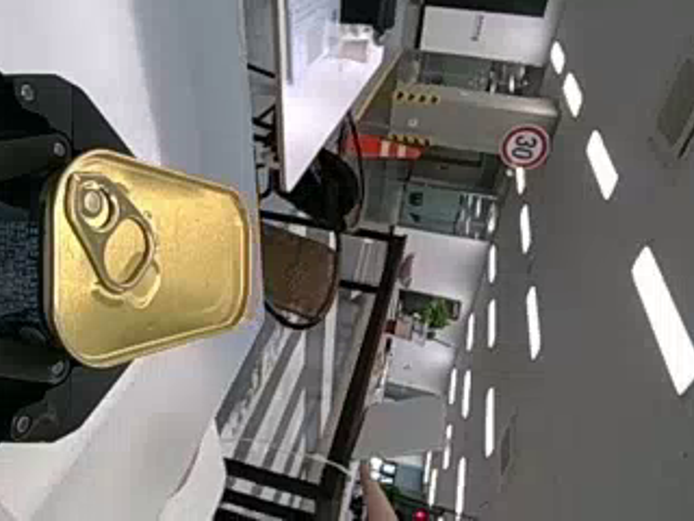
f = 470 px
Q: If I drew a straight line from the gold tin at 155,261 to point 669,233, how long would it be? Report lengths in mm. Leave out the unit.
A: 3981
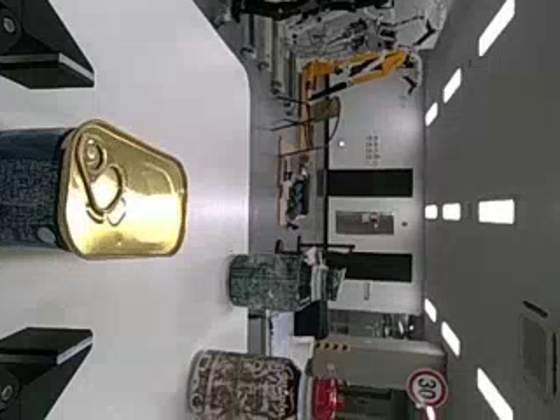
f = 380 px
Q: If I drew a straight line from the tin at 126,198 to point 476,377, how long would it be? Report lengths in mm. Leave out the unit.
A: 6091
